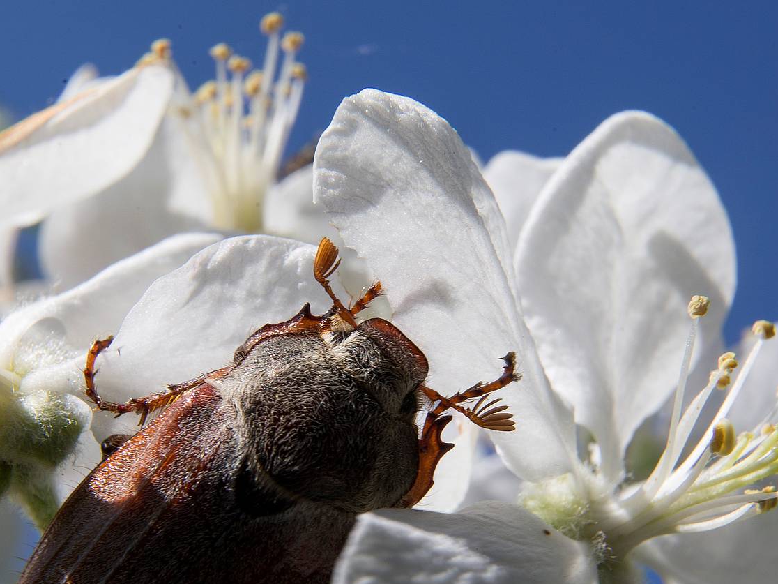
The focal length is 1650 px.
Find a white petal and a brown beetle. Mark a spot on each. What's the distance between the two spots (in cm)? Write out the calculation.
White petal: at (438, 259), depth: about 7.2 cm
Brown beetle: at (216, 538), depth: about 6.5 cm
Difference in the image plane: about 1.5 cm
Depth difference = 7.2 - 6.5 = 0.7 cm
Straight-line distance = sqrt(difference in the image plane^2 + depth difference^2) = sqrt(1.5^2 + 0.7^2) = 1.7 cm
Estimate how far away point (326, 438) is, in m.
0.069
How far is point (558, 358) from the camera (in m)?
0.083
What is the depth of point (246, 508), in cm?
6.6
